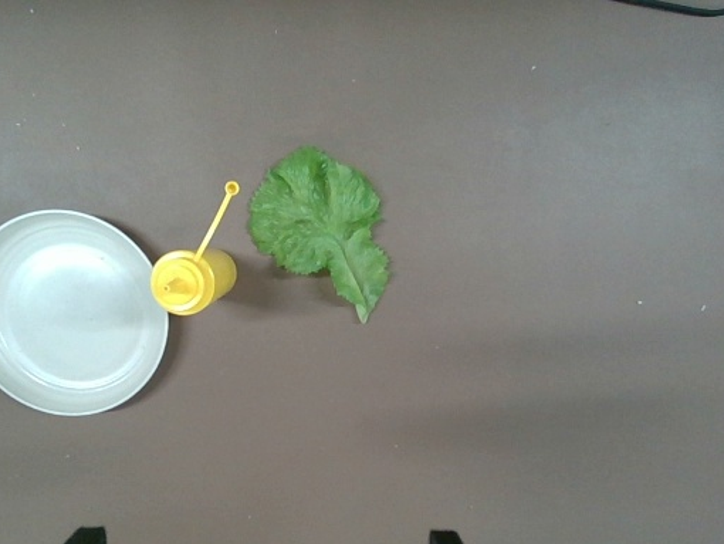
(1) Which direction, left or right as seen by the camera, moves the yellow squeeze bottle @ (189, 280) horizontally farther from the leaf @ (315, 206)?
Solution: left
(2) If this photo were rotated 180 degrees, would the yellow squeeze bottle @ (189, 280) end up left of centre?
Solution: no
